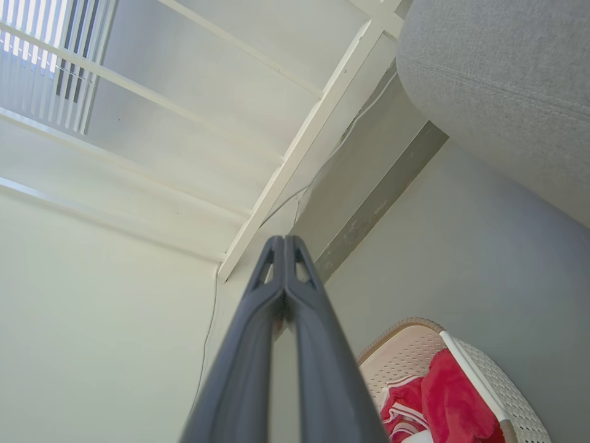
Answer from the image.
How far is point x=512, y=115 from me, looking through this camera?
(A) 22.6 centimeters (B) 43.2 centimeters
A
What's the camera depth reading for point x=251, y=227?
(A) 89.2 centimeters (B) 245.5 centimeters (C) 148.0 centimeters
A
What's the as-the-crow-flies distance from point x=173, y=173 to point x=251, y=227?
(A) 197.3 centimeters (B) 110.1 centimeters (C) 61.4 centimeters (D) 34.3 centimeters
D
Judge whether point x=224, y=94 lies more than 40 centimeters away from the camera.
(A) No (B) Yes
B
What's the straight distance from point x=514, y=121 over to point x=512, y=115?
0.5 centimeters
Please give distance of point x=224, y=94 from point x=208, y=93.
(A) 9.2 centimeters (B) 4.8 centimeters
B
What's the distance to point x=208, y=93 from the camera position?
(A) 88.3 centimeters (B) 138.0 centimeters (C) 215.8 centimeters (D) 337.3 centimeters
A
What's the z-distance of point x=514, y=121 from the camera?
(A) 22.7 centimeters (B) 57.0 centimeters (C) 36.0 centimeters
A
